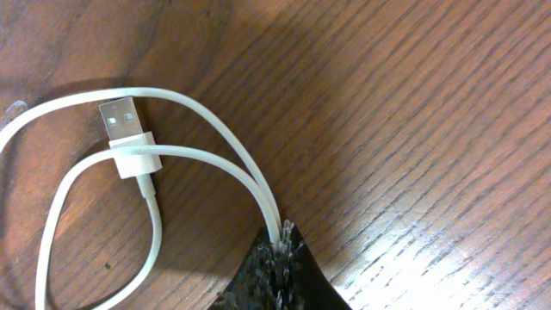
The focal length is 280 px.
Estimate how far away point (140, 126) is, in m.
0.093
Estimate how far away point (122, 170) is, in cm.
9.4
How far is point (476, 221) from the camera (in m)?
0.089
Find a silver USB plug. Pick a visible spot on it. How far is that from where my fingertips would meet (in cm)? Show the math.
Where the fingertips would meet: at (272, 256), depth ≈ 9.5 cm
Silver USB plug: at (119, 114), depth ≈ 9.3 cm
Forward = object depth − fingertip depth = 9.3 − 9.5 = -0.2 cm
Right of the fingertips ≈ -5.1 cm
Down from the fingertips ≈ -4.8 cm
Straight-line distance = √(forward² + right² + down²) = √((-0.2)² + (-5.1)² + (-4.8)²) = 7.0 cm
